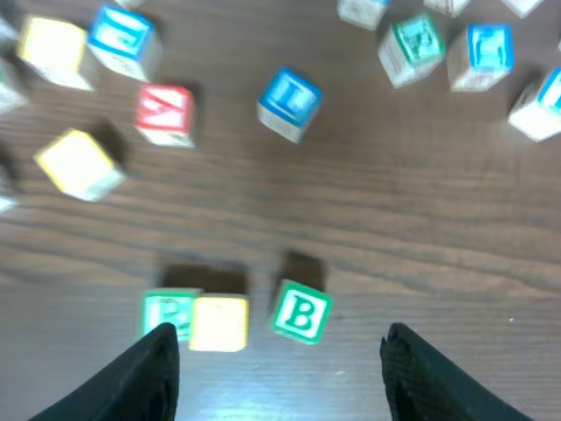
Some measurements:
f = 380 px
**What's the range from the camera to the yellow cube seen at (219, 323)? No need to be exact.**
22 centimetres

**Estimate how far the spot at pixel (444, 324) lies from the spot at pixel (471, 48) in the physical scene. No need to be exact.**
19 centimetres

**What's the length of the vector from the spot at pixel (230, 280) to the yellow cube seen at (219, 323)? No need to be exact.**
4 centimetres

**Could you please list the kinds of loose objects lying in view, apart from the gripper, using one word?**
Blocks

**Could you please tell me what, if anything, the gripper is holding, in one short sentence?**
The gripper does not appear to be holding anything.

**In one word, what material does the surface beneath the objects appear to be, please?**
Wood

